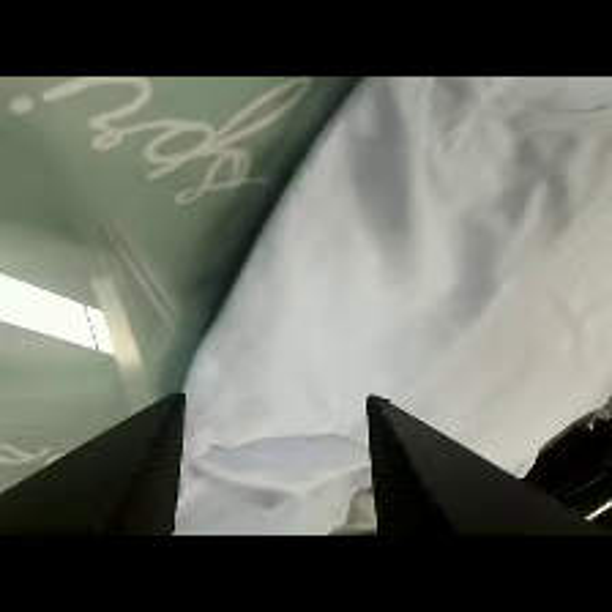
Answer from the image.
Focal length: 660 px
* **point column 392, row 342 depth:** 307 mm
* **point column 39, row 157 depth value:** 137 mm
* **viewer distance to point column 430, row 118:** 206 mm
* **range point column 39, row 157 to point column 206, row 135:** 40 mm
* **farther item, point column 263, row 351 vs point column 206, row 135:** Point column 263, row 351
* **greater camera distance (point column 490, row 260, point column 102, row 116):** Point column 490, row 260
